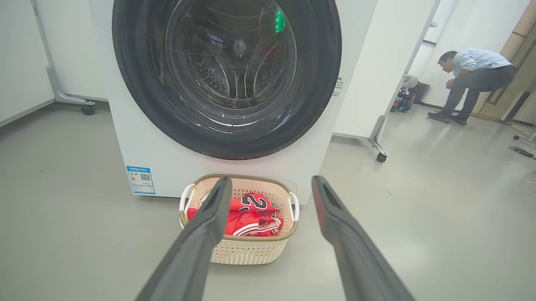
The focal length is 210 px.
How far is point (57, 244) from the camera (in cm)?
45.1
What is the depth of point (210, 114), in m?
0.55
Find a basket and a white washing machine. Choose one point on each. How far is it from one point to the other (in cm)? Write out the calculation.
Basket: at (240, 250), depth: about 50.0 cm
White washing machine: at (228, 70), depth: about 54.3 cm
Difference in the image plane: about 46.3 cm
Depth difference = 54.3 - 50.0 = 4.3 cm
Straight-line distance = sqrt(difference in the image plane^2 + depth difference^2) = sqrt(46.3^2 + 4.3^2) = 46.5 cm
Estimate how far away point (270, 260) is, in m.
0.56
